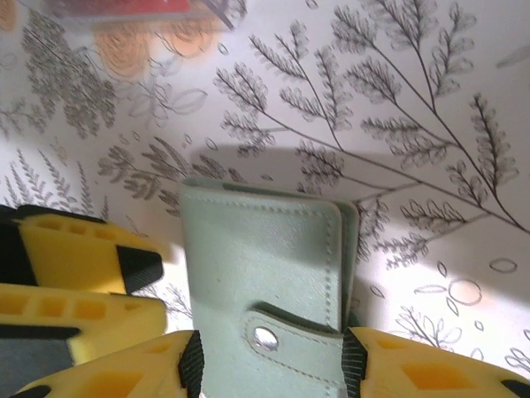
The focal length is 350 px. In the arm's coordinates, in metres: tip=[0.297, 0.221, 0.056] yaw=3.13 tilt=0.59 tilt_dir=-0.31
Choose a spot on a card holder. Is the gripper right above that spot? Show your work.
Card holder: at (271, 253)
Where the gripper would land: (313, 302)
Error right in the image ≈ -0.015 m
Error up in the image ≈ 0.015 m
Image right, in the arm's axes = (cos(yaw), sin(yaw)) = (cos(3.13), sin(3.13)) = (-1.000, 0.012)
Image up, in the arm's axes = (-sin(yaw), cos(yaw)) = (-0.012, -1.000)
Move = error right * image right + error up * image up = -0.015 * (-1.000, 0.012) + 0.015 * (-0.012, -1.000) = (0.015, -0.015) m
New position = tip + move = (0.297, 0.221) + (0.015, -0.015) = (0.312, 0.206) m
Length of the move = sqrt(0.015^2 + (-0.015)^2) = 0.021 m
Lined up (within 0.02 m)? 0.021 >= 0.02, so no
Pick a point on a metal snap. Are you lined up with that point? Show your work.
Metal snap: at (265, 339)
Where the gripper would land: (313, 302)
Error right in the image ≈ -0.019 m
Error up in the image ≈ -0.020 m
Image right, in the arm's axes = (cos(yaw), sin(yaw)) = (cos(3.13), sin(3.13)) = (-1.000, 0.012)
Image up, in the arm's axes = (-sin(yaw), cos(yaw)) = (-0.012, -1.000)
Move = error right * image right + error up * image up = -0.019 * (-1.000, 0.012) + (-0.020) * (-0.012, -1.000) = (0.019, 0.020) m
New position = tip + move = (0.297, 0.221) + (0.019, 0.020) = (0.316, 0.241) m
Length of the move = sqrt(0.019^2 + 0.020^2) = 0.028 m
Lined up (within 0.02 m)? 0.028 >= 0.02, so no
